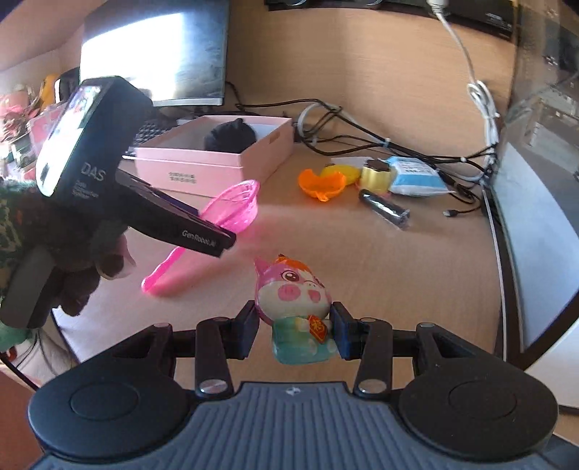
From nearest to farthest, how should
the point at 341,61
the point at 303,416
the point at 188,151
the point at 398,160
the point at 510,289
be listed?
the point at 303,416
the point at 510,289
the point at 188,151
the point at 398,160
the point at 341,61

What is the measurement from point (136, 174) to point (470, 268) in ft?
1.798

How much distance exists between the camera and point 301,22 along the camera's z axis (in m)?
0.414

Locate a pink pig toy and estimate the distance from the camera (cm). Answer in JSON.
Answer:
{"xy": [292, 296], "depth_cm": 12.2}

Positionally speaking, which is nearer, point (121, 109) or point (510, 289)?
point (121, 109)

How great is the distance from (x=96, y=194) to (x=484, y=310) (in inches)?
12.75

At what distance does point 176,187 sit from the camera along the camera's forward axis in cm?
36.5

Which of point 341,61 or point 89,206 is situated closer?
point 89,206

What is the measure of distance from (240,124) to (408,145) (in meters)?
0.318

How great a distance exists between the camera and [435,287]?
9.43 inches

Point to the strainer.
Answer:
(235,205)

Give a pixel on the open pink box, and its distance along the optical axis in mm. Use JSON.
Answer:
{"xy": [203, 163], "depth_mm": 325}

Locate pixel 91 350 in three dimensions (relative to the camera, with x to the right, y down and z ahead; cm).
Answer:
(-17.6, 9.2, 17.2)

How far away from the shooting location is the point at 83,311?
0.201m

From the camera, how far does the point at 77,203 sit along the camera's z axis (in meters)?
0.108

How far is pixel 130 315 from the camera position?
0.678 ft

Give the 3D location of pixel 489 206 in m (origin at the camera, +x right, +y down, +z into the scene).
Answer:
(0.293, -0.059, 0.326)

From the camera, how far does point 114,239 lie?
0.145 metres

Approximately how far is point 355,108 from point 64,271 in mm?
533

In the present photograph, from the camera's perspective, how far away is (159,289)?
232 mm
